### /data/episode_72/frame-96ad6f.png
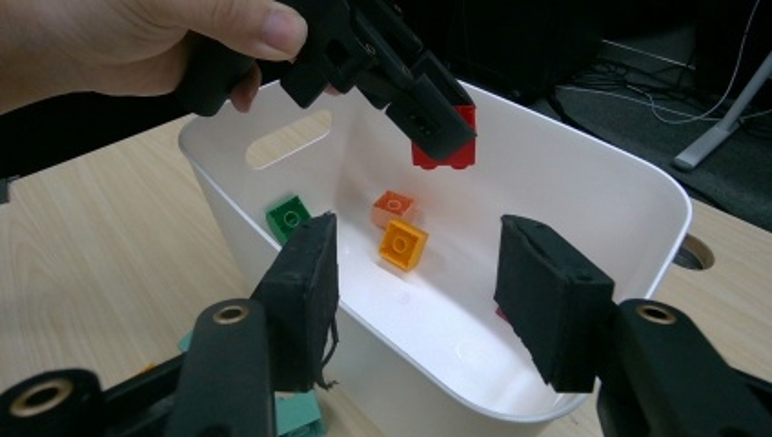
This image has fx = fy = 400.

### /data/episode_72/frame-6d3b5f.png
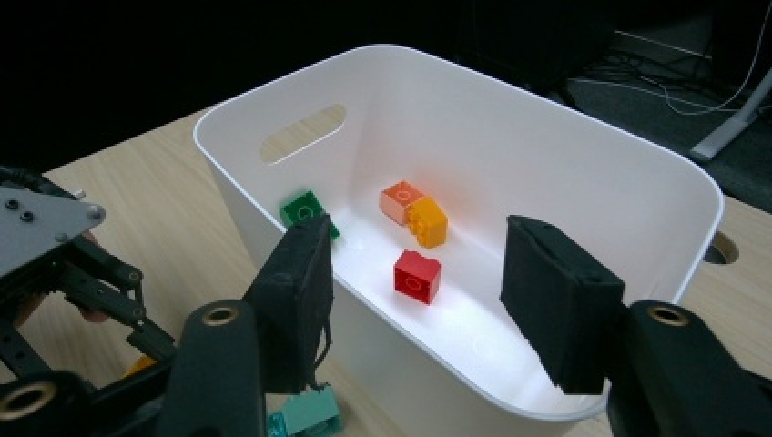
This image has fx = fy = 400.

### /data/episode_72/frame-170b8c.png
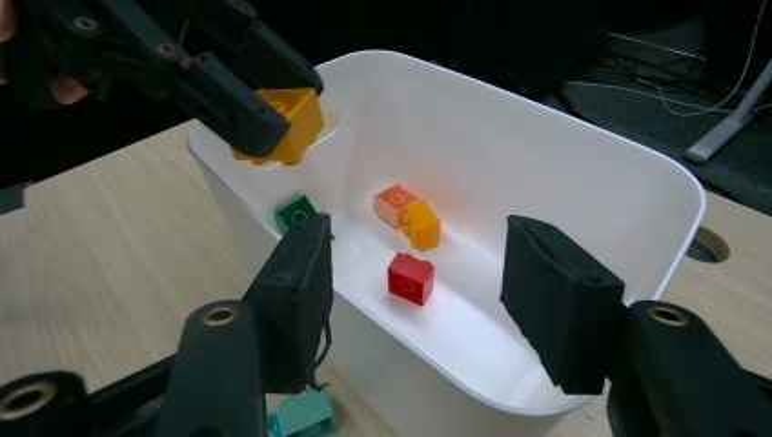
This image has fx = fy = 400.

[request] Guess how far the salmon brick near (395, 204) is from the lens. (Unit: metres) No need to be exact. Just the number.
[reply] 0.36
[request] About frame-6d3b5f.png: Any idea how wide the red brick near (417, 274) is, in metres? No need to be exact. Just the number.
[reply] 0.04
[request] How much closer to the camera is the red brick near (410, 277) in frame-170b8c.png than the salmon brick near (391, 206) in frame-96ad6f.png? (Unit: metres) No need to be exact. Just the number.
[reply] 0.07
